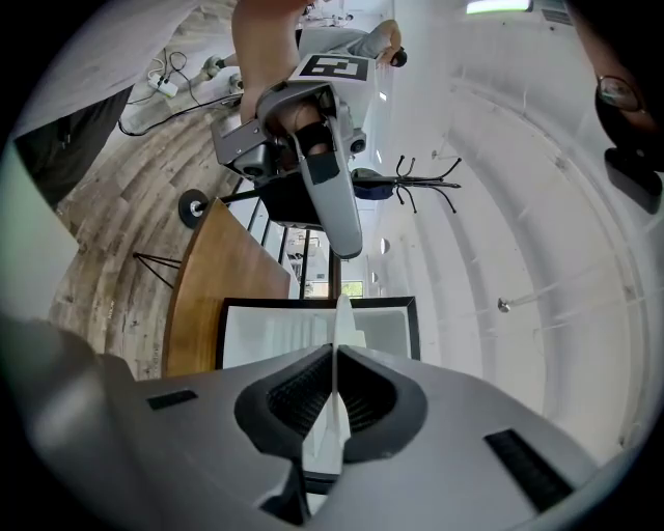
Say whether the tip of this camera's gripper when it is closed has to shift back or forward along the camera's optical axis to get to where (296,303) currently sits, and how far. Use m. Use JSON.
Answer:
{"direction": "forward", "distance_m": 0.276}

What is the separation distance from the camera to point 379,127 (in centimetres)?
303.2

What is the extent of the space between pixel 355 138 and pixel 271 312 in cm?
39.9

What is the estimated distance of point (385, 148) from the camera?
11.167 feet

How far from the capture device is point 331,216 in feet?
0.36

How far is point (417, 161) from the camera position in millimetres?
3305

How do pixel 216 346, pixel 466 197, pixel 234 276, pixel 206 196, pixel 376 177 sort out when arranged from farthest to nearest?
pixel 466 197 > pixel 206 196 > pixel 376 177 > pixel 234 276 > pixel 216 346

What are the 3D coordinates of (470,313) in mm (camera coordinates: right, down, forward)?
(3120, 1124, 2857)

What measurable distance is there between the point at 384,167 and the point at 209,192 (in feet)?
13.56

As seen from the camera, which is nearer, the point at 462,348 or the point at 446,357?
the point at 462,348

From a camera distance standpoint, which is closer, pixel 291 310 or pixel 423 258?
pixel 291 310

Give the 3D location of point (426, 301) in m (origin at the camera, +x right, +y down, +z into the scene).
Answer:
(2.621, 1.037, 4.032)

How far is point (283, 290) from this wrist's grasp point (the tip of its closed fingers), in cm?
83.1

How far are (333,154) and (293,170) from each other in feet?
0.19

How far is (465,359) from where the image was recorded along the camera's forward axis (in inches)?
113.69

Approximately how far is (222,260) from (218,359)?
0.964 feet

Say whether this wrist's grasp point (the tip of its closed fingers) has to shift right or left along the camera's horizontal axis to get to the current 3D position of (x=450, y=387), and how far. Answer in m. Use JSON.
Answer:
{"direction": "right", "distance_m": 0.053}

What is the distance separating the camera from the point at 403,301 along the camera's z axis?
0.33 m

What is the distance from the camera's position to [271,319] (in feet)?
1.24

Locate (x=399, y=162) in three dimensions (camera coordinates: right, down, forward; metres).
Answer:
(0.385, -0.605, 0.790)

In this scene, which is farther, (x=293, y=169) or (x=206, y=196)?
(x=206, y=196)

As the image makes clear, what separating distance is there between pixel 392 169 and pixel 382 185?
12.450 feet

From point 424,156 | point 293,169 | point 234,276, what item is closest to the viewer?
point 293,169

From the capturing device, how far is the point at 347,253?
4.73 inches

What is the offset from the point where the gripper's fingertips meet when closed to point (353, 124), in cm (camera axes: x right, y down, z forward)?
(2.5, -18.7, 1.4)

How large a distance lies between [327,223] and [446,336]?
194.07 inches

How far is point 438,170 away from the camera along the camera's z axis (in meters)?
3.16
